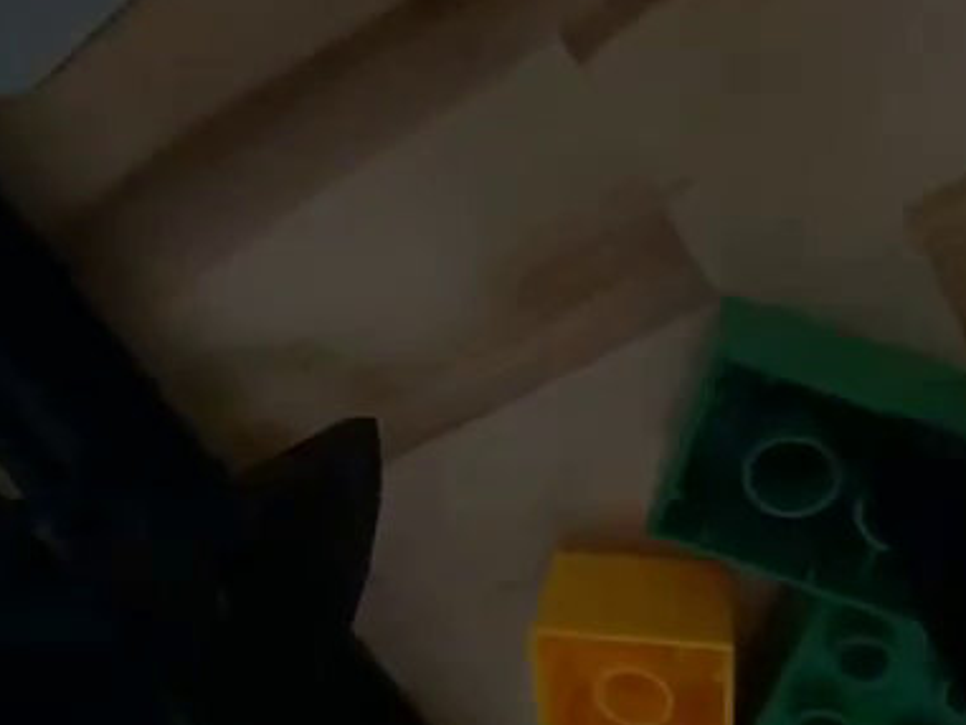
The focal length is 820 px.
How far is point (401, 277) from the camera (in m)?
0.133
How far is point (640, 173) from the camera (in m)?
0.118
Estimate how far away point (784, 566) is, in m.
0.115
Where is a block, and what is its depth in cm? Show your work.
Pixel: (635, 622)
Endpoints: (533, 657), (731, 657)
Span in the image = 731 - 533 = 198 px
Real span ≈ 3.1 cm
Depth = focal length × real span / span in the image = 820 × 3.1 / 198 = 12.8 cm
